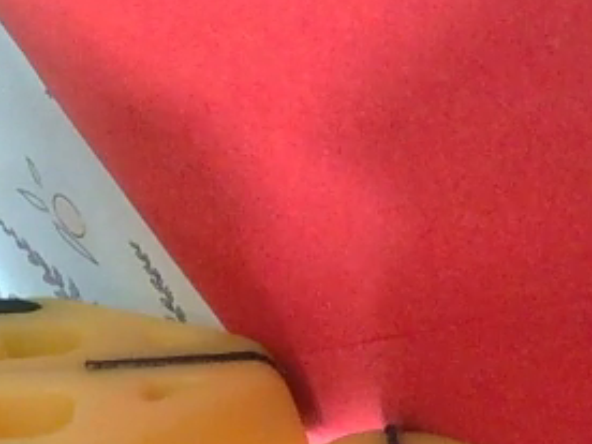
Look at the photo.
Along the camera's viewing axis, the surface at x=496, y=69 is 6.0 centimeters out.
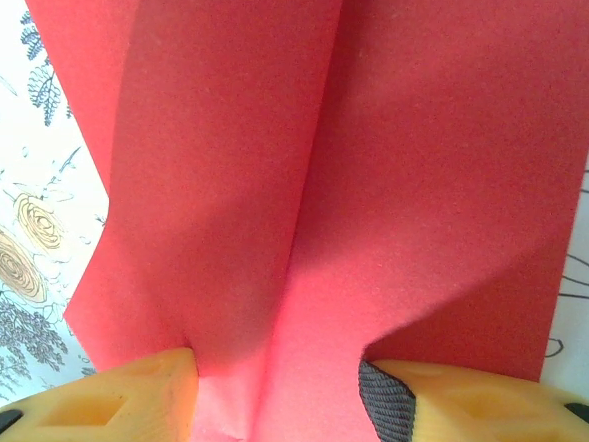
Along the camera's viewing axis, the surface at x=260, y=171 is 7.3 centimeters out.
